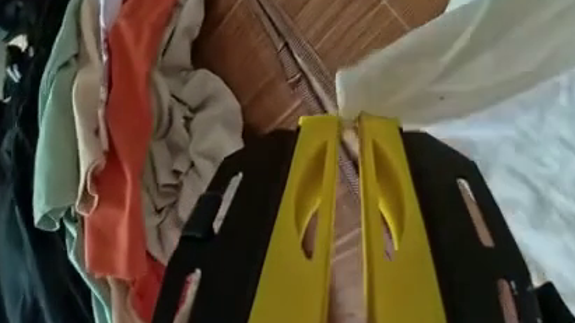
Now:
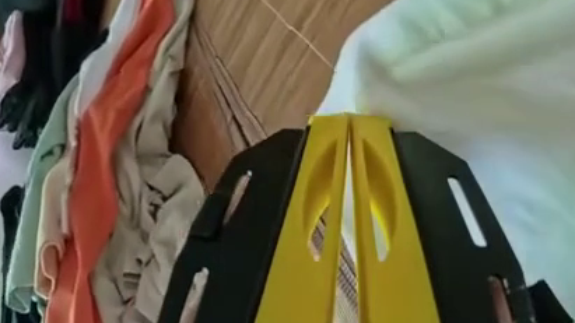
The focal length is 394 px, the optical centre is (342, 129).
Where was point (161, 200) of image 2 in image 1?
[191, 113]
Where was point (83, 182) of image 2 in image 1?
[119, 96]
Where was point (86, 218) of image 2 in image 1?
[127, 132]
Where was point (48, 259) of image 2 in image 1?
[91, 174]
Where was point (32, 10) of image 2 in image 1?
out of view
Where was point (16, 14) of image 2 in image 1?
out of view
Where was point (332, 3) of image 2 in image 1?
out of view
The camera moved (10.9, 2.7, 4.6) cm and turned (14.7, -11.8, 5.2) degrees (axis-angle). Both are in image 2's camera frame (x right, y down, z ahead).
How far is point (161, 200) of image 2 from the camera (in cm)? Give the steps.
Same point in image 1: (191, 113)
Lens distortion: too large to triangulate
Estimated depth: about 36.5 cm
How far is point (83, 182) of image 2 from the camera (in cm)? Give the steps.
Same point in image 1: (119, 96)
Lens distortion: too large to triangulate
Estimated depth: about 32.4 cm
